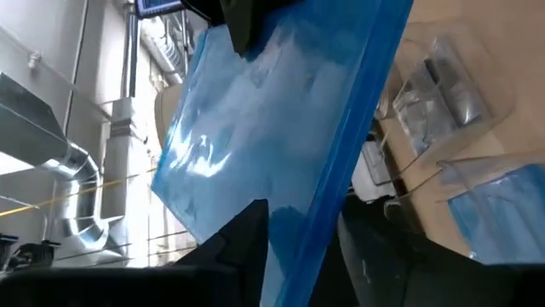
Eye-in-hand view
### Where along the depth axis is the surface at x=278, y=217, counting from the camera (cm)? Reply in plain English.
From where the picture was taken, the surface at x=278, y=217 is about 11.7 cm away.

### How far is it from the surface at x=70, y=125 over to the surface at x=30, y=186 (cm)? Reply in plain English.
The surface at x=70, y=125 and the surface at x=30, y=186 are 67.2 cm apart.

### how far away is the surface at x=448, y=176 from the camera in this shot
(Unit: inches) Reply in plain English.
Looking through the camera, the surface at x=448, y=176 is about 18.3 in away.

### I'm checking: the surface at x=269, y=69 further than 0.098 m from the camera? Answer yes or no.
Yes.

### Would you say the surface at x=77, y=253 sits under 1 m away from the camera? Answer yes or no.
No.

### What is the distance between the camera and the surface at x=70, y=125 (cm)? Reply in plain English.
Relative to the camera, the surface at x=70, y=125 sits at a depth of 256.0 cm.

